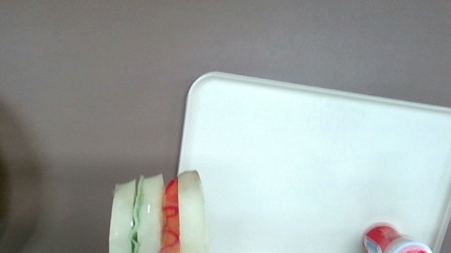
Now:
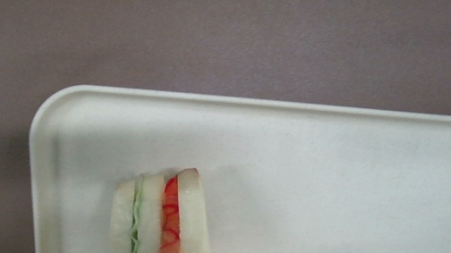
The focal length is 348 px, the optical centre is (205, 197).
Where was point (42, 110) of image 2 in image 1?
[195, 83]
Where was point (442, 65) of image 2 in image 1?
[377, 75]
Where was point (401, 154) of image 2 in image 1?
[357, 116]
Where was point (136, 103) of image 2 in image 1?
[236, 83]
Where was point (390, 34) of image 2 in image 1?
[353, 60]
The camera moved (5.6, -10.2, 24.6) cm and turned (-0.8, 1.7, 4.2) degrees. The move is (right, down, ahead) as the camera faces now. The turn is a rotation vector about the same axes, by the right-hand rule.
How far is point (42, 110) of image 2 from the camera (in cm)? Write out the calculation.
Same point in image 1: (195, 83)
Lens distortion: small
With the camera's turn undone = (195, 83) rotated by (0.8, -1.7, -4.2) degrees = (176, 79)
Disparity in x = 176 - 42 = 134 px
Pixels from centre = 176 - 205 = -29 px
Depth = (focal length * move right - pixels from centre * move ahead) / disparity = (348 * 5.6 - (-29) * 24.6) / 134 = (1948.8 - (-713.4)) / 134 = 2662.2 / 134 = 19.9 cm
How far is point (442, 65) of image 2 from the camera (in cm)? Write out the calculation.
Same point in image 1: (377, 75)
Lens distortion: small
With the camera's turn undone = (377, 75) rotated by (0.8, -1.7, -4.2) degrees = (356, 59)
Disparity in x = 356 - 442 = -86 px
Pixels from centre = 356 - 205 = 151 px
Depth = (focal length * move right - pixels from centre * move ahead) / disparity = (348 * 5.6 - 151 * 24.6) / (-86) = (1948.8 - 3714.6) / (-86) = -1765.8 / (-86) = 20.5 cm
